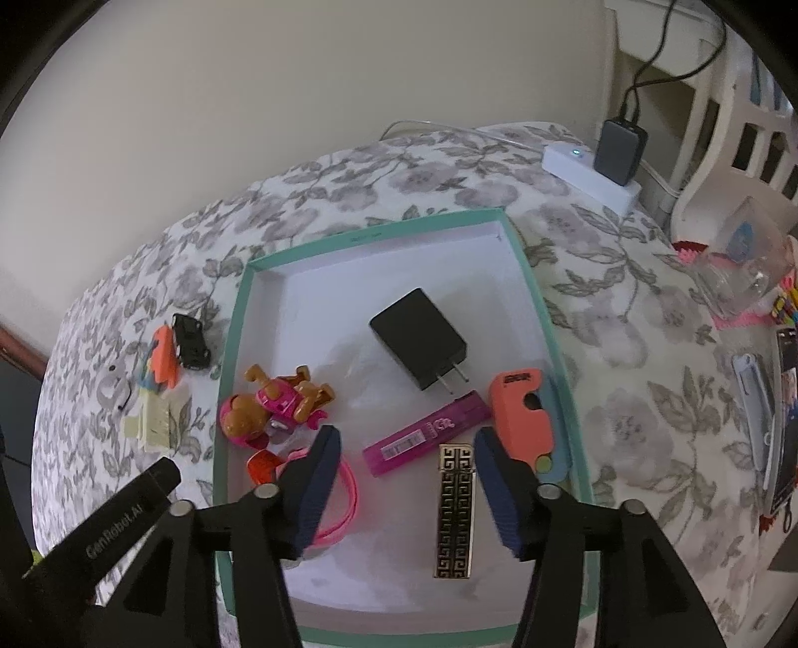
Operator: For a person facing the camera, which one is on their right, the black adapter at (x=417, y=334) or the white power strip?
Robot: the black adapter
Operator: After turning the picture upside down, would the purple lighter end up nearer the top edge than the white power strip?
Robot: yes
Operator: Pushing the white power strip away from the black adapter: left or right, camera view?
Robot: right
